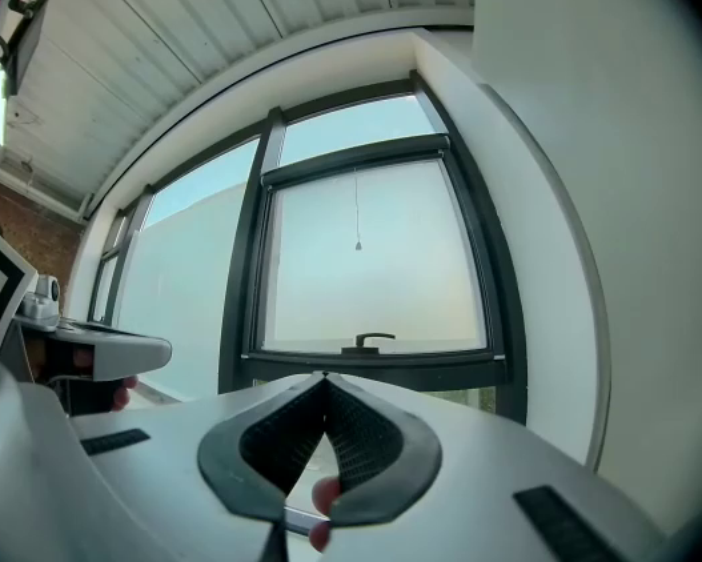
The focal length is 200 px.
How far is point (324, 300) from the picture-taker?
71.6cm

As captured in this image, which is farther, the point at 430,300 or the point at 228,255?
the point at 228,255

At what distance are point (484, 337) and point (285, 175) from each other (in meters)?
0.973

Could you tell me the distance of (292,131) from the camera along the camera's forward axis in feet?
3.565

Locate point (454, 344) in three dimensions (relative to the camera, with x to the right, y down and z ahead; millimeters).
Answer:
(325, 196, 589)

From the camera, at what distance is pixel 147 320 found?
92.7 centimetres

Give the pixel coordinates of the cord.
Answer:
[356,220]

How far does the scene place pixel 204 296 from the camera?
84.3 cm

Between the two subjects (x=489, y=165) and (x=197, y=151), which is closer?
(x=489, y=165)

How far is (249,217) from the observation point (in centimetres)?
76.1

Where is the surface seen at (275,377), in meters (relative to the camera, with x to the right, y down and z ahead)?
(-0.248, 0.328, 0.608)

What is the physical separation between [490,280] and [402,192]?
47.0cm

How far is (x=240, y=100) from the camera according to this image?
36.70 inches

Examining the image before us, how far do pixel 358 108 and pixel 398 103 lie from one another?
24.7cm

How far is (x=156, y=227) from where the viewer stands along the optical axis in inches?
46.22

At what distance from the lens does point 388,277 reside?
0.693 metres

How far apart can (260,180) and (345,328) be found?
770mm

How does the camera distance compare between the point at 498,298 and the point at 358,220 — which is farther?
the point at 358,220
